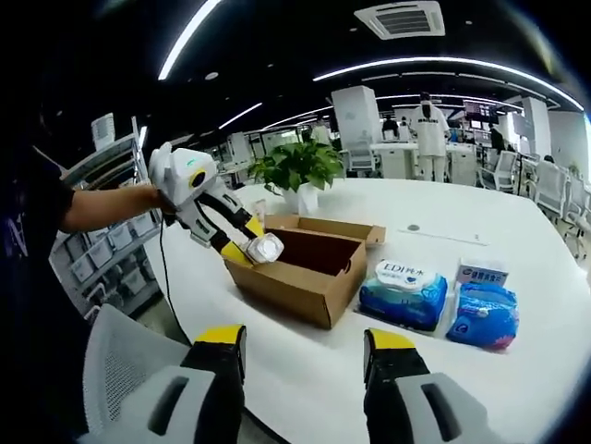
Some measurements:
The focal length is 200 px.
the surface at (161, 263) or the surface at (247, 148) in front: The surface at (161, 263)
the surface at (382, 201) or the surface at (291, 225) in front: The surface at (291, 225)
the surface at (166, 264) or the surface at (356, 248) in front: The surface at (356, 248)
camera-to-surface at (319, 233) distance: 44 cm
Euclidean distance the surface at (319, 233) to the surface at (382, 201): 46 cm
